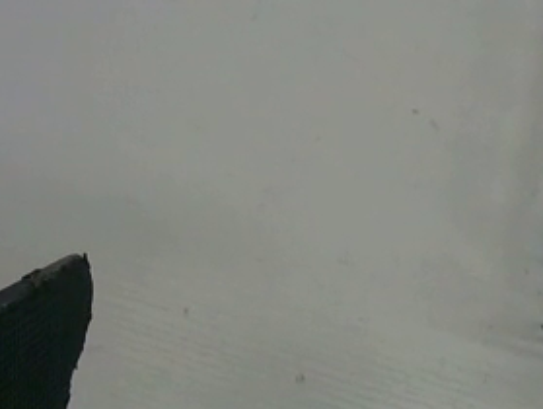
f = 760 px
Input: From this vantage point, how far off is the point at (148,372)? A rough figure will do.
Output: 35 cm.
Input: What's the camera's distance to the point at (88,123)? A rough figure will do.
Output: 39 cm.
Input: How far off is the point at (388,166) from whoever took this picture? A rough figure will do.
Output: 39 cm.
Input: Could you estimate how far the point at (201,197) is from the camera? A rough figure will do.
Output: 38 cm.
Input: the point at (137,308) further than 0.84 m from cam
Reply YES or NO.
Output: NO.
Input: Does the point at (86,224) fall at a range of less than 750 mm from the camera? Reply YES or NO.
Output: YES.
